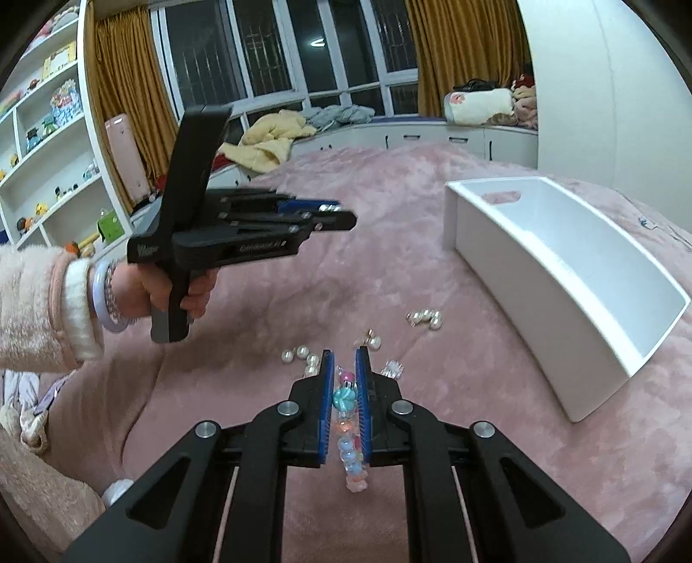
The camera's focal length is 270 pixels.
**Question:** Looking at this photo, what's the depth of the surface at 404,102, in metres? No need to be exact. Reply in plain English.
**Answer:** Measured from the camera, the surface at 404,102 is 2.03 metres away.

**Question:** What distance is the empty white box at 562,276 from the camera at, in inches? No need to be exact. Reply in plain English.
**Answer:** In camera coordinates, the empty white box at 562,276 has a depth of 6 inches.

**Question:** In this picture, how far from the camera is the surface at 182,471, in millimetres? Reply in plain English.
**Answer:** Looking through the camera, the surface at 182,471 is about 46 millimetres away.

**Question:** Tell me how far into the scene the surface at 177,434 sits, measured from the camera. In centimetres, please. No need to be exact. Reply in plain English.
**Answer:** The surface at 177,434 appears at a camera distance of 20 centimetres.

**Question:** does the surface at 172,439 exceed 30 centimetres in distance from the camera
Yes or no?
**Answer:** no

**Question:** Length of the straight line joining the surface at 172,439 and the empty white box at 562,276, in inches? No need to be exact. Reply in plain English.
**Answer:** The surface at 172,439 and the empty white box at 562,276 sit about 15 inches from each other.

